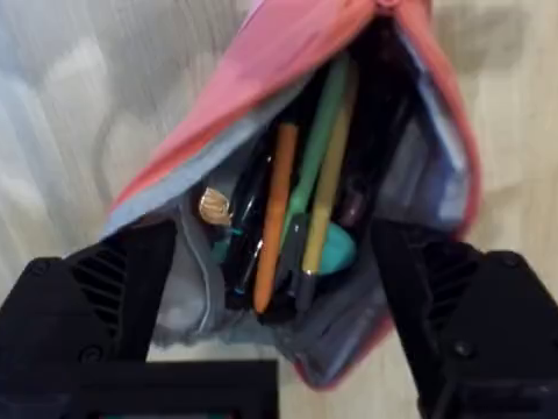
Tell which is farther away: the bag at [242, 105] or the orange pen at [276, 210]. orange pen
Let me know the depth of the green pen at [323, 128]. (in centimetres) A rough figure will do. 21
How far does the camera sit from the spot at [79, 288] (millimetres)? 158
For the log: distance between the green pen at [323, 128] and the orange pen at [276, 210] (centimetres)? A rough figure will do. 5
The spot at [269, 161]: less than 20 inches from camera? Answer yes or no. yes
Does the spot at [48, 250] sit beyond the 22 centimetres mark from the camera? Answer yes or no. yes
